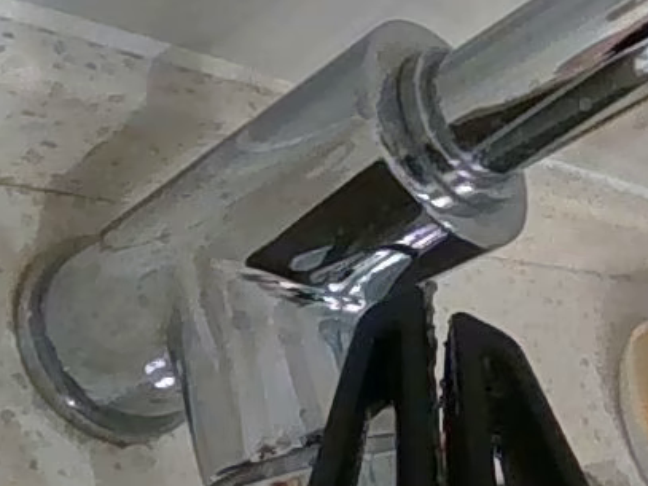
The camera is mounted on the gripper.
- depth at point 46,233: 26.0 cm
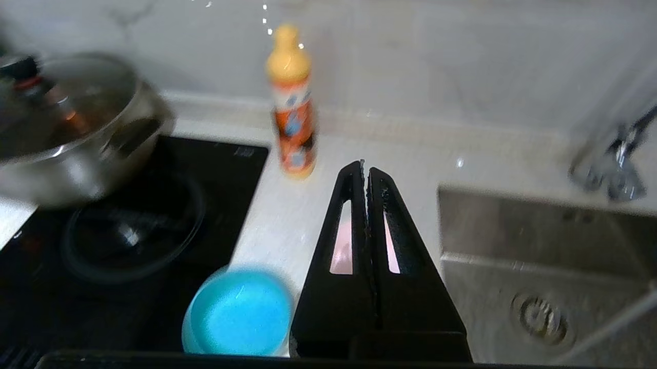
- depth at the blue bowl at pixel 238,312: 40.8 cm
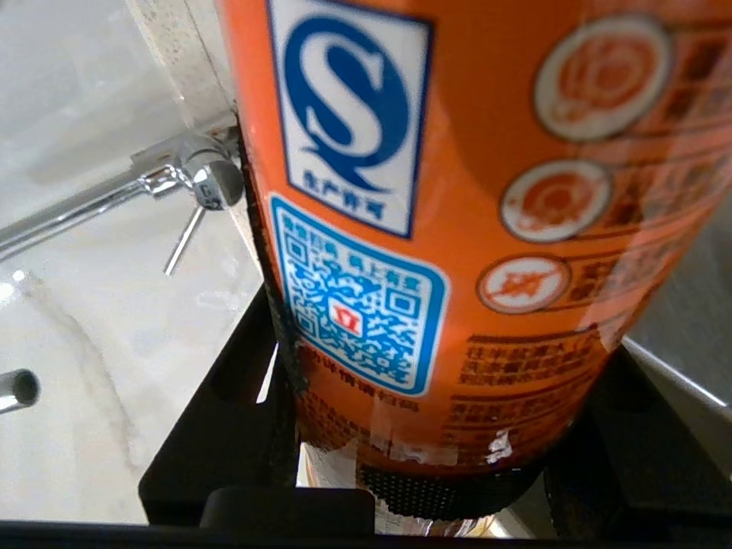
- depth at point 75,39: 42.4 cm
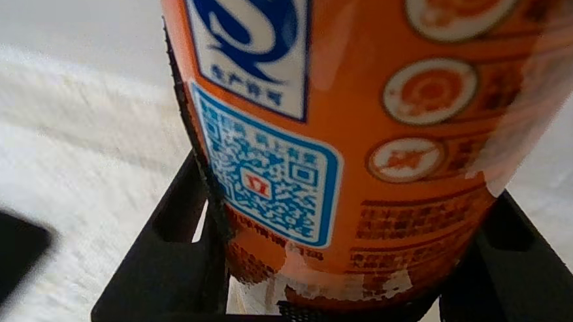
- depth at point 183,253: 7.5 cm
